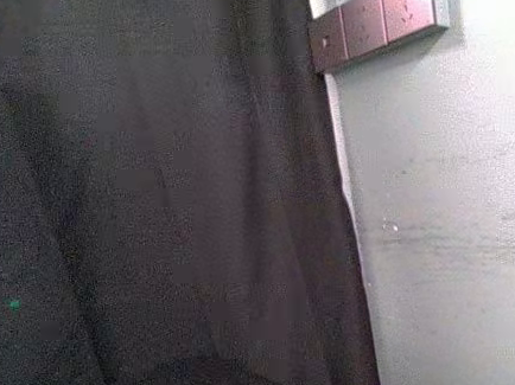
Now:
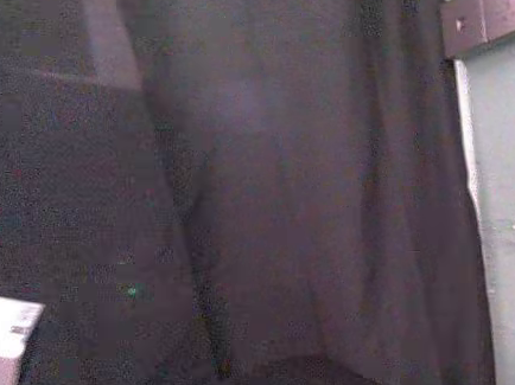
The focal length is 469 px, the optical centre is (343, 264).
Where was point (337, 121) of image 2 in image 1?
[215, 128]
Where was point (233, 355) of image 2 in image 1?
[117, 360]
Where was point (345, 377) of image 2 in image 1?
[234, 373]
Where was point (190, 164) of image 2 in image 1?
[62, 169]
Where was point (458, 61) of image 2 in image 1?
[328, 75]
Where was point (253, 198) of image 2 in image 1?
[132, 203]
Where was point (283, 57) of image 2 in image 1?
[157, 66]
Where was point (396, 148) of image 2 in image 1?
[274, 154]
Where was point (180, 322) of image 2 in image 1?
[58, 329]
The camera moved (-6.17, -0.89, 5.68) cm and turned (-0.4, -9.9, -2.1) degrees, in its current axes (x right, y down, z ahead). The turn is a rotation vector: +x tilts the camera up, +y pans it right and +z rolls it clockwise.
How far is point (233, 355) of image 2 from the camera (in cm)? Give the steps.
Match in image 1: (117, 360)
Lens distortion: small
Corrected for the turn = (117, 360) rotated by (0.4, 9.9, 2.1) degrees = (207, 344)
Shift in x = 207 - 233 = -26 px
Pixels from centre = 207 - 343 = -136 px
Depth = (focal length * move right - pixels from centre * move ahead) / shift = (469 * (-6.17) - (-136) * 5.68) / (-26) = (-2893.73 - (-772.48)) / (-26) = -2121.25 / (-26) = 81.6 cm
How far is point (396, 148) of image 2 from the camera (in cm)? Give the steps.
Match in image 1: (274, 154)
Lens distortion: small
Corrected for the turn = (274, 154) rotated by (0.4, 9.9, 2.1) degrees = (360, 151)
Shift in x = 360 - 396 = -36 px
Pixels from centre = 360 - 343 = 17 px
Depth = (focal length * move right - pixels from centre * move ahead) / shift = (469 * (-6.17) - 17 * 5.68) / (-36) = (-2893.73 - 96.56) / (-36) = -2990.29 / (-36) = 83.1 cm
